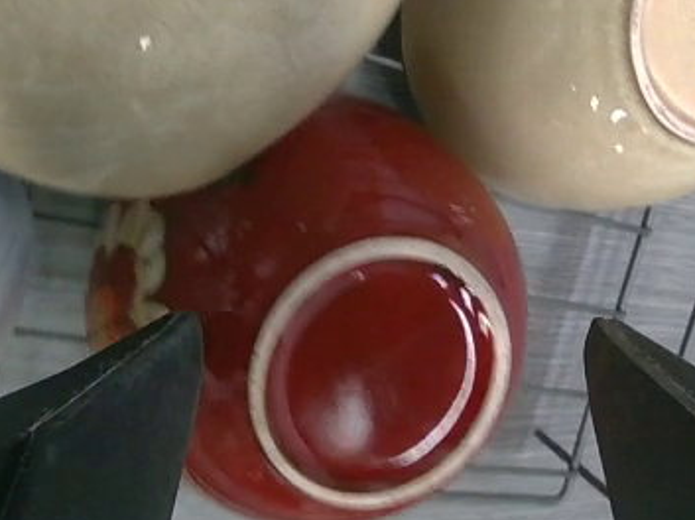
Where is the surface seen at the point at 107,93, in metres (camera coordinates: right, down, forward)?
(-0.034, -0.023, 0.110)

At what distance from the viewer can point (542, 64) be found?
165mm

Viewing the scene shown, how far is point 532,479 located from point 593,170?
165mm

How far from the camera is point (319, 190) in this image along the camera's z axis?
6.33 inches

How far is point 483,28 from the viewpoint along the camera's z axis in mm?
172

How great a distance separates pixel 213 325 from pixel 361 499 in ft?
0.158

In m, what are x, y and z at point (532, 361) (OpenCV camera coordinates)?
(0.069, 0.038, 0.282)

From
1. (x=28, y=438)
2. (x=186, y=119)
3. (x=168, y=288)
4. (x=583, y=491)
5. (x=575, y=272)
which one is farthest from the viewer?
(x=583, y=491)

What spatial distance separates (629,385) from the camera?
4.76 inches

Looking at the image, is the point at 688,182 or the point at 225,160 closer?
the point at 225,160

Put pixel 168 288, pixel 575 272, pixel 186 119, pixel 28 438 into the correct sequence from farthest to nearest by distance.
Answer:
pixel 575 272
pixel 168 288
pixel 186 119
pixel 28 438

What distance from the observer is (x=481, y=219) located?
18.0 centimetres

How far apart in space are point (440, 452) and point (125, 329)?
0.241ft

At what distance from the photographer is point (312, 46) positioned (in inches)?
4.75

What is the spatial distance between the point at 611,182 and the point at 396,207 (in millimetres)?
52

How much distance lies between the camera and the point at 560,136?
169 millimetres

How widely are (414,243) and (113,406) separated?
0.236 feet

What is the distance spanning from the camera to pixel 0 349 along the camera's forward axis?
0.143 metres

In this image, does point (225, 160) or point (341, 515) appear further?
point (341, 515)

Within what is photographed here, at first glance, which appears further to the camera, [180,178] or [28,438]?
[180,178]

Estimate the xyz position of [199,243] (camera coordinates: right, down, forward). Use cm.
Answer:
(-3.0, -0.3, 16.2)

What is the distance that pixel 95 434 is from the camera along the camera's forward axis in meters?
0.102

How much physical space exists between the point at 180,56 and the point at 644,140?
0.110m
